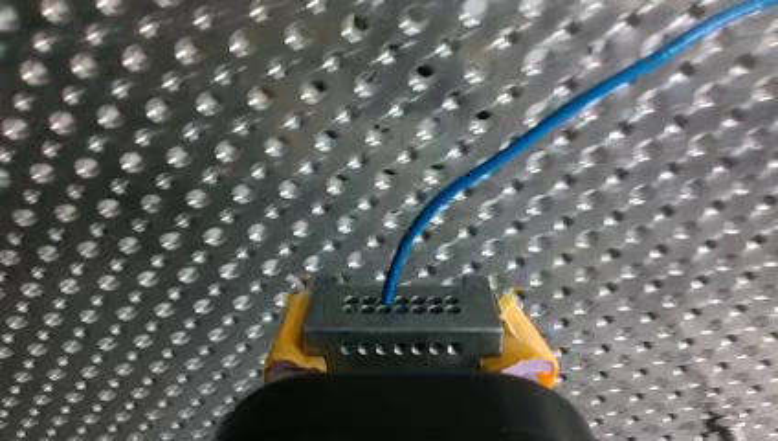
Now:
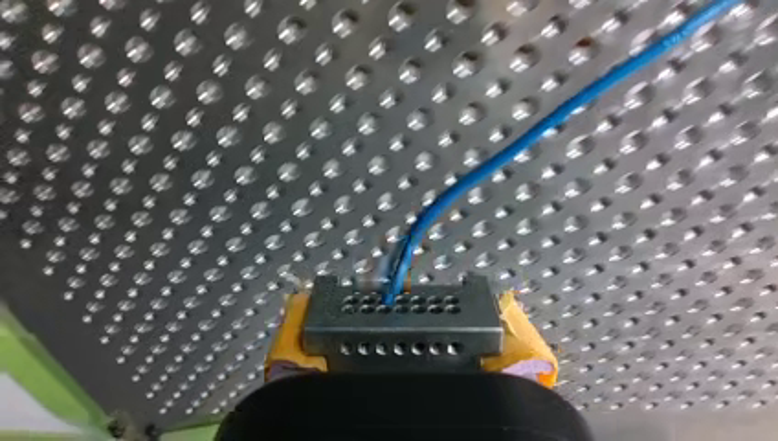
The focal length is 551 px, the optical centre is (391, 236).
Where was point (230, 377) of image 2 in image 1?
out of view
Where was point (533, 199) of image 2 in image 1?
[236, 369]
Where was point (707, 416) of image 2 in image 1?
out of view
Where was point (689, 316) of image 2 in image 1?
out of view
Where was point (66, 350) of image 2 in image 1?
out of view
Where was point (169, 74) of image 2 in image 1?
out of view
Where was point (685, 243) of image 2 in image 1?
hidden
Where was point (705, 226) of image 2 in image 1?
hidden
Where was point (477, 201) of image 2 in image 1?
[194, 370]
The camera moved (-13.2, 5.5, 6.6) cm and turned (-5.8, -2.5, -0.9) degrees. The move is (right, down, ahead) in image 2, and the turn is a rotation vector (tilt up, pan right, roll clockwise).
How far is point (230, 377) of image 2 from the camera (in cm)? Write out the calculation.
Same point in image 1: out of view, so can't triangulate
Depth by eye ≈ 35.7 cm
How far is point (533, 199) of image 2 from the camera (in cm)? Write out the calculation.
Same point in image 1: (236, 369)
Lens distortion: small
Corrected for the turn = (236, 369) rotated by (5.8, 2.5, 0.9) degrees = (263, 308)
Parallax in x = 263 - 533 = -270 px
Pixels from centre = 263 - 391 = -128 px
Depth = (focal length * move right - pixels from centre * move ahead) / parallax = (551 * (-13.2) - (-128) * 6.6) / (-270) = (-7273.2 - (-844.8)) / (-270) = -6428.4 / (-270) = 23.8 cm
